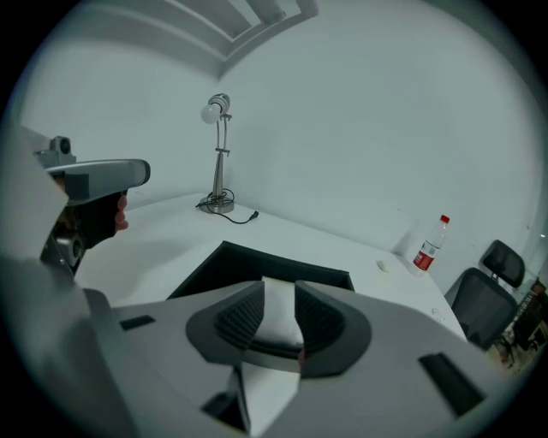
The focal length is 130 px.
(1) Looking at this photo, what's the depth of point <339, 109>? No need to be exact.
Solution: 38 centimeters
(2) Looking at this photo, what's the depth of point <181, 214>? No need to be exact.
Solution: 44 centimeters
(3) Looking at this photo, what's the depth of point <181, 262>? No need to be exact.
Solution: 25 centimeters
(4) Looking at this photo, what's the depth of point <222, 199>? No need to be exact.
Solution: 53 centimeters
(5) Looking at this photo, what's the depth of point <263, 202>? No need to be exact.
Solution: 62 centimeters
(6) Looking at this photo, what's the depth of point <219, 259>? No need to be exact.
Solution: 18 centimeters
